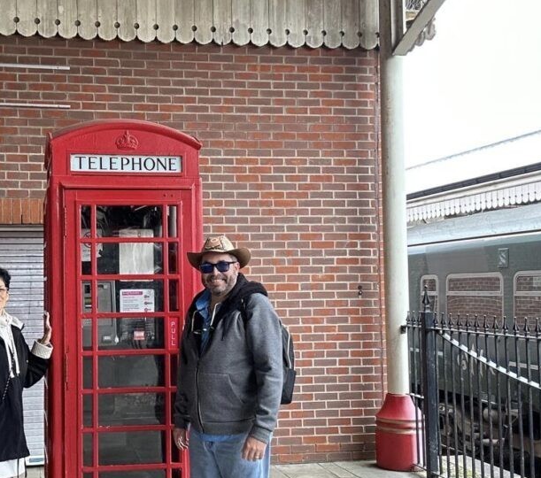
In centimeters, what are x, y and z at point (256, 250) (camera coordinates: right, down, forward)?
(-13, 11, 782)

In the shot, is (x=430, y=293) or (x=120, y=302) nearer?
(x=120, y=302)

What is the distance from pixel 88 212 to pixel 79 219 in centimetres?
8

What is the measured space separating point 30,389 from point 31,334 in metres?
0.52

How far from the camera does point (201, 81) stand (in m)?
7.81

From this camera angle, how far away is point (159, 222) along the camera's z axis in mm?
4917

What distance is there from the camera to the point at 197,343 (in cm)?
433

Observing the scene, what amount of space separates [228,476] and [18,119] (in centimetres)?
445

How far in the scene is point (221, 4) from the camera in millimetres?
7818

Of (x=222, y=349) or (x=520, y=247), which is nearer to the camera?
(x=222, y=349)

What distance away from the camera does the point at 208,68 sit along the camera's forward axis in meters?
7.83

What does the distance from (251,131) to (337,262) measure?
1.50 metres

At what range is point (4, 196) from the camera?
7.31 metres

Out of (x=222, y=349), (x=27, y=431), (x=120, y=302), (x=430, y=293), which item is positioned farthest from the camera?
(x=430, y=293)

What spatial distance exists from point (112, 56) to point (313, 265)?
2.70m

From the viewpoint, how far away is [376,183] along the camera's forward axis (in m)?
8.10

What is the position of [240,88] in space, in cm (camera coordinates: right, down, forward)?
(-29, -142, 789)

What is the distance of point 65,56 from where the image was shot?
753cm

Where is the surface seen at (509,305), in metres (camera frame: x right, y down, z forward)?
(3.05, 0.86, 10.67)

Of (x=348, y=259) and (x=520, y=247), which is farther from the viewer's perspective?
(x=520, y=247)

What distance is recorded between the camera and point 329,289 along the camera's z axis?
796 cm

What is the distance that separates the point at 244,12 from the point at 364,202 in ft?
6.99

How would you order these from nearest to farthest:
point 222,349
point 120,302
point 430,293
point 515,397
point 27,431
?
1. point 222,349
2. point 120,302
3. point 27,431
4. point 515,397
5. point 430,293
